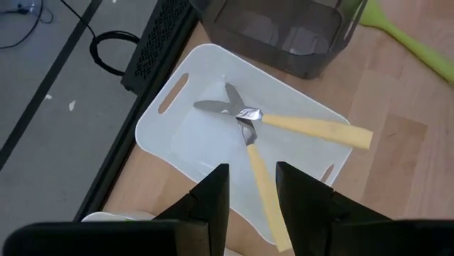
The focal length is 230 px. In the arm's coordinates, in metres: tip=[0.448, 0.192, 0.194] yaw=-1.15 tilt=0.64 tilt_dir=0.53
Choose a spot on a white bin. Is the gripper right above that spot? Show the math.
White bin: at (177, 135)
Spot straight below the gripper: (250, 186)
Gap right in the image ≈ -0.097 m
Gap up in the image ≈ 0.070 m
Image right, in the arm's axes = (cos(yaw), sin(yaw)) = (cos(-1.15), sin(-1.15)) = (0.408, -0.913)
Image up, in the arm's axes = (-sin(yaw), cos(yaw)) = (0.913, 0.408)
Move = gap right · image right + gap up · image up = -0.097 · (0.408, -0.913) + 0.070 · (0.913, 0.408) = (0.024, 0.117) m
New position = tip + move = (0.448, 0.192) + (0.024, 0.117) = (0.472, 0.309) m
Distance to move = √(0.024² + 0.117²) = 0.119 m
Lined up (within 0.02 m)? 0.119 ≥ 0.02, so no
